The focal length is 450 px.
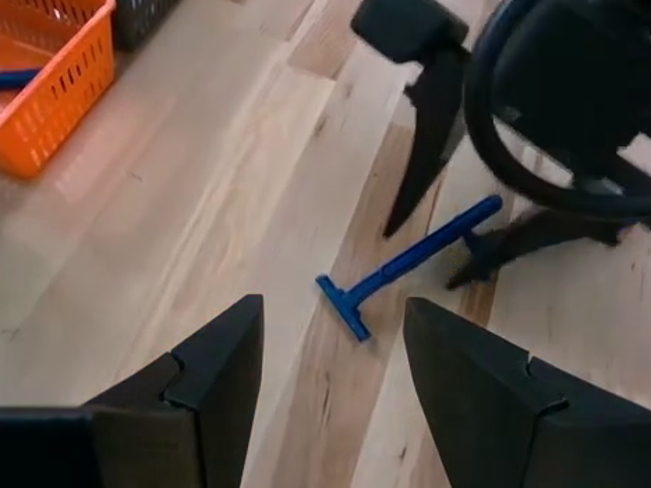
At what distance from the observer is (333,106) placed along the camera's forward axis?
30.4 cm

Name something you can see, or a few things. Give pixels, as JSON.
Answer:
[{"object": "orange bin", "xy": [16, 87]}]

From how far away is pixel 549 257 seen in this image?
27.0 cm

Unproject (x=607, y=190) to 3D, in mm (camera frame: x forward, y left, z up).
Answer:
(195, -117, 22)

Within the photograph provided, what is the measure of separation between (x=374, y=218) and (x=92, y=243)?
160 mm

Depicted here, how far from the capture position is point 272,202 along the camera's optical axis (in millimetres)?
266

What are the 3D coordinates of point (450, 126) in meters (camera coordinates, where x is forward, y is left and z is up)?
(0.206, -0.056, 0.053)

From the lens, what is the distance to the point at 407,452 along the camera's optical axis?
214 millimetres

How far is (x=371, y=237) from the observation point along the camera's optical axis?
0.263 meters

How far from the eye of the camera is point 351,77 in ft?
1.042

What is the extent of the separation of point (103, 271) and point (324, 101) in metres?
0.177

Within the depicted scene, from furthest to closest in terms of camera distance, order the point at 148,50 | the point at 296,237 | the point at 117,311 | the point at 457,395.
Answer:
the point at 148,50, the point at 296,237, the point at 117,311, the point at 457,395

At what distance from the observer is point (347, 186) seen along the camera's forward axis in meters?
0.277

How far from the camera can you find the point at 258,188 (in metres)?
0.269

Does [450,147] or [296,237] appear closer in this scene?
[450,147]

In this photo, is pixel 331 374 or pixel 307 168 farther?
pixel 307 168

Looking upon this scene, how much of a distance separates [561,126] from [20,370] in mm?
254

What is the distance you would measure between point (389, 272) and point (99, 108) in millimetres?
211
